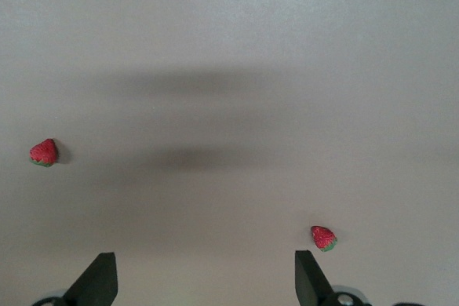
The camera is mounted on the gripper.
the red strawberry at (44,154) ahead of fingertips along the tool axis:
24 cm
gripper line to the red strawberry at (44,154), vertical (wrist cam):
Up by 2 cm
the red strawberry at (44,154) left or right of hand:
Left
